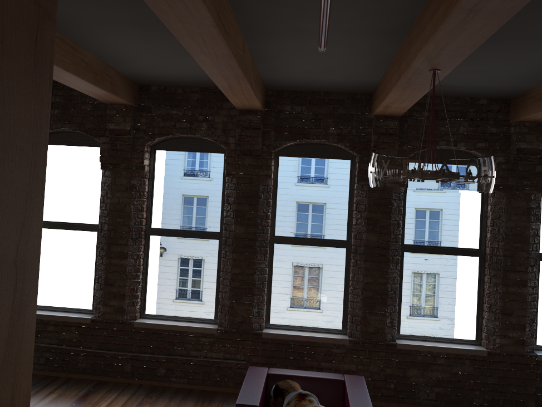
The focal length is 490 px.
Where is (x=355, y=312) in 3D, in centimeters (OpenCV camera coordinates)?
(93, 120, 551)

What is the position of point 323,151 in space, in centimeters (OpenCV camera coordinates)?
(60, -60, 563)

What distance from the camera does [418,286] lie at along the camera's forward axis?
5579mm

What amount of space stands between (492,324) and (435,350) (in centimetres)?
67

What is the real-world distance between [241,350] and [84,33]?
3640mm

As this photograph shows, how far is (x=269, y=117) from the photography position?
5472mm

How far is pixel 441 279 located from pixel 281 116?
8.38ft

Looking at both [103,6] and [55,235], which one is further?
[55,235]

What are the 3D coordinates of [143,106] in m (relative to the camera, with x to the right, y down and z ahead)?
(-1.45, -1.11, 5.59)

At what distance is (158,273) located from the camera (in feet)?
19.1

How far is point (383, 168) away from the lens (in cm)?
312

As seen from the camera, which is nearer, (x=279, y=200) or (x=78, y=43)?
(x=78, y=43)

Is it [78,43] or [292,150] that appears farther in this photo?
[292,150]

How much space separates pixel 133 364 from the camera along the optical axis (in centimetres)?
568

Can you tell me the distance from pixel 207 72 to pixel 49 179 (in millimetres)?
3207

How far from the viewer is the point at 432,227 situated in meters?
5.58

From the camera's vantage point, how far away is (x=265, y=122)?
5.48m

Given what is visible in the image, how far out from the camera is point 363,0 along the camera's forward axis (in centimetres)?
283

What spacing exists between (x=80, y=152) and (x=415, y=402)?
4766 mm

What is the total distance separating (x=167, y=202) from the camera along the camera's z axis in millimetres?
5823

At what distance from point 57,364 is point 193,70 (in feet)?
12.2

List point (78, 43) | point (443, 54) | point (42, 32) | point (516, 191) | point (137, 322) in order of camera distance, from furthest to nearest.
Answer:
point (137, 322) > point (516, 191) > point (78, 43) > point (443, 54) > point (42, 32)

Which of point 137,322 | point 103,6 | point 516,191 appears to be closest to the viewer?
point 103,6
